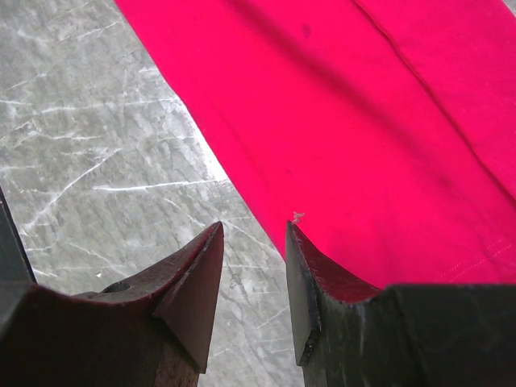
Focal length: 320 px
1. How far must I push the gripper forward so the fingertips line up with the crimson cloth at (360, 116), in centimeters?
roughly 12.0 cm
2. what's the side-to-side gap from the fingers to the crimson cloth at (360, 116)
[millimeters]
right 79 mm
